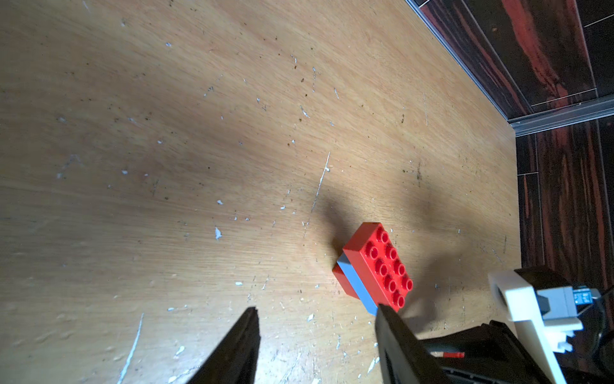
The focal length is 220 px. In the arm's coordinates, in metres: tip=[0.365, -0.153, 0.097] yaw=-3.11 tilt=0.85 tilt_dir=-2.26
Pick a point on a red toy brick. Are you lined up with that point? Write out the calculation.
Red toy brick: at (369, 251)
Going straight down, the gripper lands at: (314, 316)
Error right in the image ≈ 0.069 m
Error up in the image ≈ 0.019 m
Image right, in the arm's axes = (cos(yaw), sin(yaw)) = (cos(-3.11), sin(-3.11)) = (-1.000, -0.032)
Image up, in the arm's axes = (-sin(yaw), cos(yaw)) = (0.032, -1.000)
Move = error right × image right + error up × image up = 0.069 × (-1.000, -0.032) + 0.019 × (0.032, -1.000) = (-0.068, -0.021) m
Goal = tip + move = (0.365, -0.153) + (-0.068, -0.021) = (0.297, -0.174) m
Length of the move = √((-0.068)² + (-0.021)²) = 0.071 m
Lined up (within 0.02 m)? 0.071 ≥ 0.02, so no
